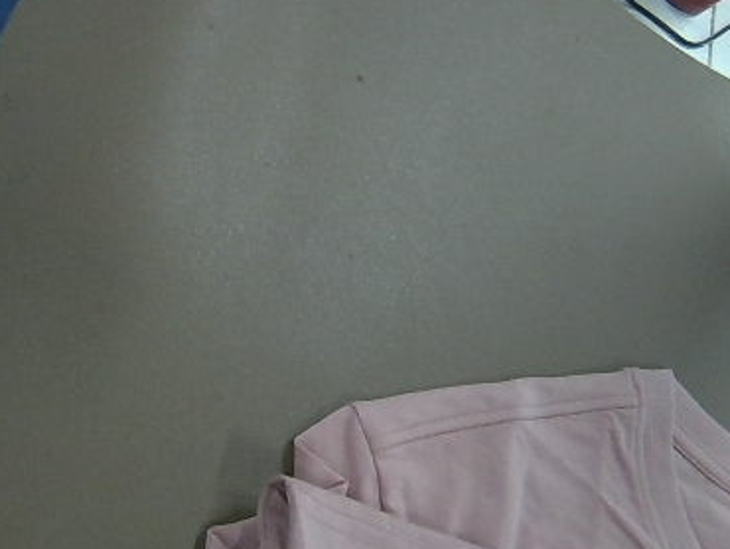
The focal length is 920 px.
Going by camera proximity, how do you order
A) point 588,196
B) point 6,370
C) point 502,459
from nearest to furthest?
point 6,370
point 502,459
point 588,196

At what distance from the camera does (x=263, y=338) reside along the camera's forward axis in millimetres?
291

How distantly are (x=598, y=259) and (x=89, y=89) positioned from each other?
0.215 metres

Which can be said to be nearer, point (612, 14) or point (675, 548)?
point (675, 548)

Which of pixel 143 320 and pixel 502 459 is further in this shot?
pixel 502 459

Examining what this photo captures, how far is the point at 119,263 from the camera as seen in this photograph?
10.70 inches

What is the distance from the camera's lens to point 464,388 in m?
0.327

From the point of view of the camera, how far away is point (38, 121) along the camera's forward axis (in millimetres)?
271

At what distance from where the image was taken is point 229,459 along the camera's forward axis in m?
0.273

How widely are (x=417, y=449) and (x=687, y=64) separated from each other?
0.853ft

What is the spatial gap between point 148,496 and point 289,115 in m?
0.140

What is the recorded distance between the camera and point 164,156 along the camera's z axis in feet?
0.953

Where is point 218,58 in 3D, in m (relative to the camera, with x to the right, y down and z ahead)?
(-0.050, -0.074, 0.312)

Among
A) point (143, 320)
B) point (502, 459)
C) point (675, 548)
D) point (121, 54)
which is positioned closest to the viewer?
point (143, 320)

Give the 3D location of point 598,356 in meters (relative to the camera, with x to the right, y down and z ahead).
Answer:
(0.092, 0.032, 0.368)

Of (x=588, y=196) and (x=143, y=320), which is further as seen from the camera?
(x=588, y=196)

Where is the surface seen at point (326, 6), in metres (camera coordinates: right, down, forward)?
(-0.015, -0.100, 0.345)

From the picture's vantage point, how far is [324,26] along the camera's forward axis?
13.47 inches

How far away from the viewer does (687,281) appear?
1.347 feet

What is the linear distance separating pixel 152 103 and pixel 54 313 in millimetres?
79

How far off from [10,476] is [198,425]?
0.183ft

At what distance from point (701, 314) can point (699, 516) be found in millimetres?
88

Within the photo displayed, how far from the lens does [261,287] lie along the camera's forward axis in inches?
11.64
